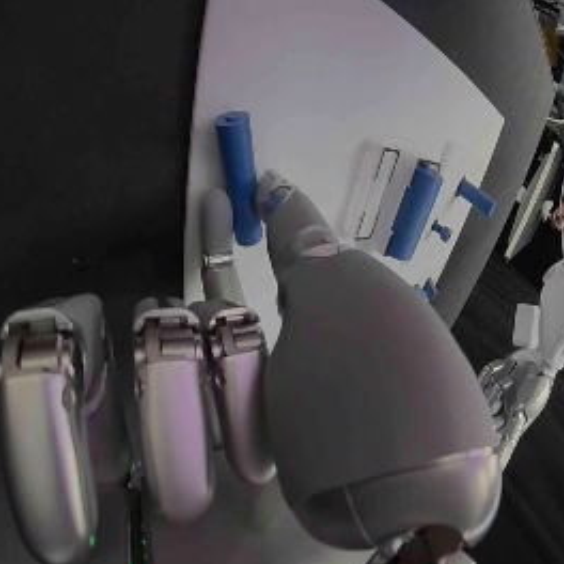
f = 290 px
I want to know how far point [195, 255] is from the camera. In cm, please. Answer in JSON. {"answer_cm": 13.9}
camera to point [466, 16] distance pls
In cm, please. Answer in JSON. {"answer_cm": 16.5}
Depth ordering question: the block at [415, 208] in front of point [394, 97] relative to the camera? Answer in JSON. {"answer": false}
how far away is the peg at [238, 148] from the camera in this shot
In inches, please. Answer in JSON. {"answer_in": 4.4}
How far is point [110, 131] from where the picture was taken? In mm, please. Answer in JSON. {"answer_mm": 91}
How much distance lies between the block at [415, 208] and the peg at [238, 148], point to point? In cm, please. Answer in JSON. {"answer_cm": 14.0}
